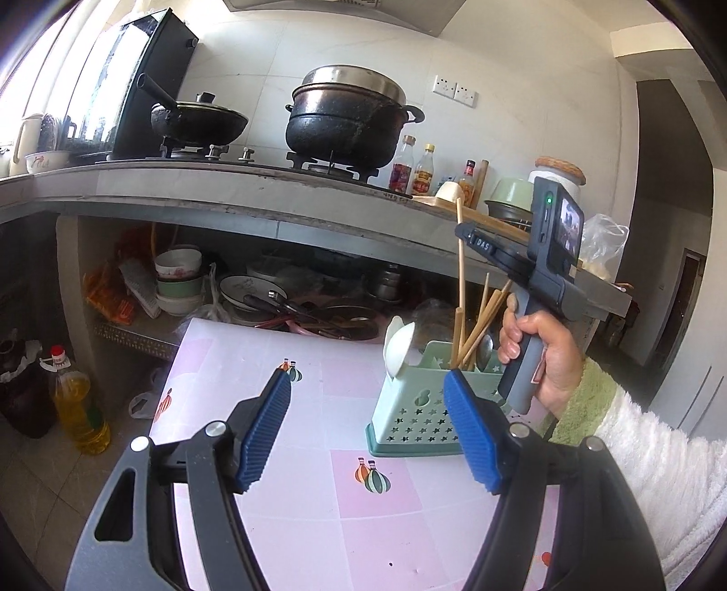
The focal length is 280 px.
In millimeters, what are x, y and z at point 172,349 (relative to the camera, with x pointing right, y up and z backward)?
(-466, -105, -561)

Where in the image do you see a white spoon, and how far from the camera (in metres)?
(400, 345), 0.263 metres

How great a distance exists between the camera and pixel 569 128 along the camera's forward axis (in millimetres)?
852

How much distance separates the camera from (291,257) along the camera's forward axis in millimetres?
873

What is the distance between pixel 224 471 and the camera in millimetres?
66

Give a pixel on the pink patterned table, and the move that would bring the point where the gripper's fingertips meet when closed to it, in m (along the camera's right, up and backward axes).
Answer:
(345,536), offset (-0.018, -0.188, -0.072)

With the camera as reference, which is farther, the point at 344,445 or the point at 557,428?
the point at 344,445

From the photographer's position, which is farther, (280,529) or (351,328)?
(351,328)

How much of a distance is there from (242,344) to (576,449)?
478 mm

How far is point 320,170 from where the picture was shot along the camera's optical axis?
1.973 ft

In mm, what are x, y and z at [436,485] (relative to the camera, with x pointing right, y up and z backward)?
(89, -219, -283)

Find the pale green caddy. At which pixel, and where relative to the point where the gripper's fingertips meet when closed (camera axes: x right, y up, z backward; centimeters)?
[418, 418], offset (6.3, -9.3, -16.6)

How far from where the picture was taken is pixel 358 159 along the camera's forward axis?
21.48 inches

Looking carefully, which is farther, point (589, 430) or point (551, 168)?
point (551, 168)

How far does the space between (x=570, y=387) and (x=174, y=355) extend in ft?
2.475

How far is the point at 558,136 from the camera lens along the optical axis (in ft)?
2.847

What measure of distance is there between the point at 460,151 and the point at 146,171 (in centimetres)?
99.1

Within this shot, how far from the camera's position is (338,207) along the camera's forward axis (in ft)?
1.350

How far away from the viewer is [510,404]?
0.234 metres

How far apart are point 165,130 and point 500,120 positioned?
1.159 metres
